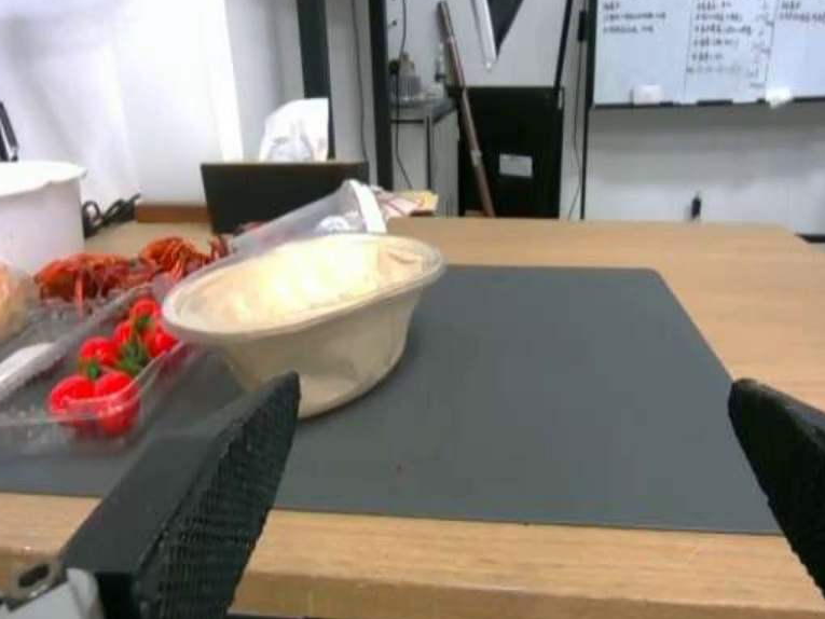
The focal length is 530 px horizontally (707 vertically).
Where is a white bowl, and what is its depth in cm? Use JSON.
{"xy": [345, 342], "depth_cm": 33.0}
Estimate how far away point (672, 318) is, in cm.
49.0
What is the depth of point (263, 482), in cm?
9.9
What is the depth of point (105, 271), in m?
0.516
